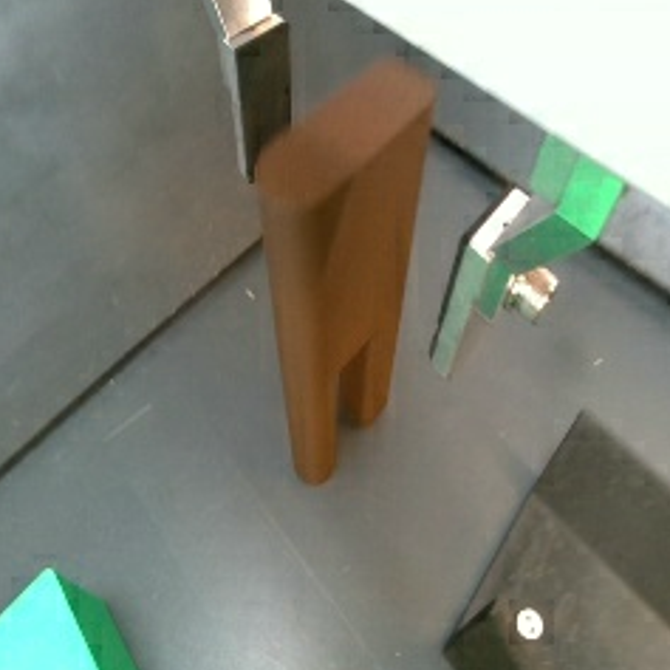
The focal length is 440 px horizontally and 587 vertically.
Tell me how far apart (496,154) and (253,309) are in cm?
20.4

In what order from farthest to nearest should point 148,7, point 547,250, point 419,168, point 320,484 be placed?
1. point 148,7
2. point 320,484
3. point 419,168
4. point 547,250

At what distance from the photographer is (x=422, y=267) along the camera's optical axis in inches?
12.14

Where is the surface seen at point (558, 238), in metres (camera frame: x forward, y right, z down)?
(0.098, 0.049, -0.016)

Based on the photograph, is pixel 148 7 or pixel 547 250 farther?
pixel 148 7

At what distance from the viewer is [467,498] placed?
0.237 metres

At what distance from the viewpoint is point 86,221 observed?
24.9 cm

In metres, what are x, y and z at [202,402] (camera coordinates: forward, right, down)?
(0.261, -0.079, 0.030)

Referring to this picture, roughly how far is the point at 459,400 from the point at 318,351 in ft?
0.431

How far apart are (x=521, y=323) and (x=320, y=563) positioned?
170 millimetres

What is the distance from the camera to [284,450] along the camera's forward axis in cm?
24.8

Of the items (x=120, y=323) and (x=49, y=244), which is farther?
(x=120, y=323)

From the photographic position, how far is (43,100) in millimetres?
235

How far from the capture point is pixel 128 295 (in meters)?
0.264

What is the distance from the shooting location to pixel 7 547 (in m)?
0.222

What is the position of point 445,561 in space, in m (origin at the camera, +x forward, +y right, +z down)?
(0.223, 0.055, 0.085)

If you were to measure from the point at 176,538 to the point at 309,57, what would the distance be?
258 millimetres

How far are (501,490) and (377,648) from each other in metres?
0.090

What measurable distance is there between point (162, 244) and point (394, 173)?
0.182 meters

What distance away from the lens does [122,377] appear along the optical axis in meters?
0.267

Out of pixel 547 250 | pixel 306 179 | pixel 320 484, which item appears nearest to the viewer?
pixel 547 250

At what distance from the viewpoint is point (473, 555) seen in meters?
0.225

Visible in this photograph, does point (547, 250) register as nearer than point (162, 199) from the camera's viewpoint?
Yes
